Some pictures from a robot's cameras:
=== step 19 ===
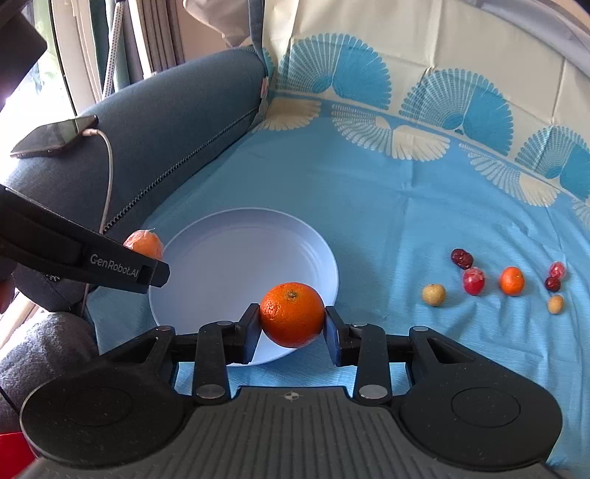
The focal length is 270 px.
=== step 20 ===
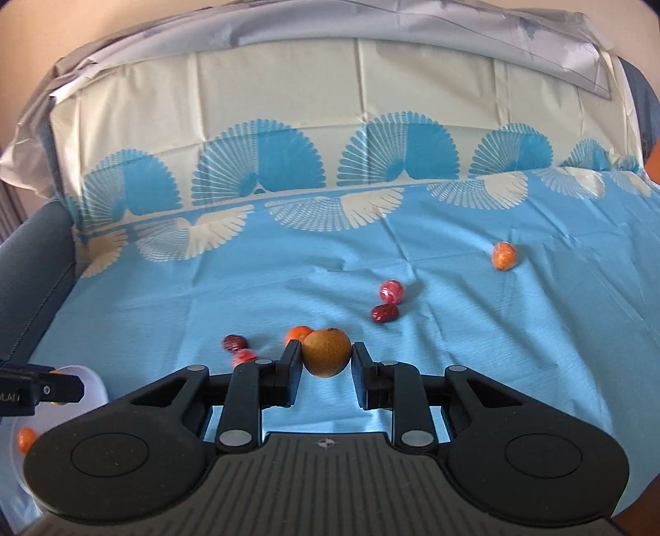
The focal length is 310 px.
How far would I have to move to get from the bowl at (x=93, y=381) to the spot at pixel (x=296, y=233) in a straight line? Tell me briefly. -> Around 0.395 metres.
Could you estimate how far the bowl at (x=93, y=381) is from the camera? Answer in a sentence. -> That's 0.287 metres.
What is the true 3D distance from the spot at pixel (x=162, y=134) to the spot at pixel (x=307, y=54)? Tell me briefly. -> About 0.332 metres.
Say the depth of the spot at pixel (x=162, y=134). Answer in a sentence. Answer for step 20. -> I'd say 0.519 metres.
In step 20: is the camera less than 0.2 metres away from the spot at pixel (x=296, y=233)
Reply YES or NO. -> NO
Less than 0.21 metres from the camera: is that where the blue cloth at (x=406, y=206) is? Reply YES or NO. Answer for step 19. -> NO
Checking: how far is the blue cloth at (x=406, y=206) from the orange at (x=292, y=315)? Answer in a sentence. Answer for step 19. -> The distance is about 0.325 metres.
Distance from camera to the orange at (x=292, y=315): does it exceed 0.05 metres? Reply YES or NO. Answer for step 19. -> YES
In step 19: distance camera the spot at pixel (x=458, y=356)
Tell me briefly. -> Maybe 0.069 metres.
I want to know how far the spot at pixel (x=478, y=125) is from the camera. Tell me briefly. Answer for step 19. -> Roughly 0.469 metres.
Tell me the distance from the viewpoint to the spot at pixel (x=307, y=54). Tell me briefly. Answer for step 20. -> Around 0.489 metres.
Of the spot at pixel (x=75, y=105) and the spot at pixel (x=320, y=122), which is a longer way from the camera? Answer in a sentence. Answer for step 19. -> The spot at pixel (x=75, y=105) is more distant.
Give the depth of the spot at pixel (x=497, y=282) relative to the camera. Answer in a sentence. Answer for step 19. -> The camera is 0.290 metres from the spot at pixel (x=497, y=282).
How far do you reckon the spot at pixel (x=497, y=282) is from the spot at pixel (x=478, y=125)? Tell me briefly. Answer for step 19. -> Estimated: 0.392 metres.
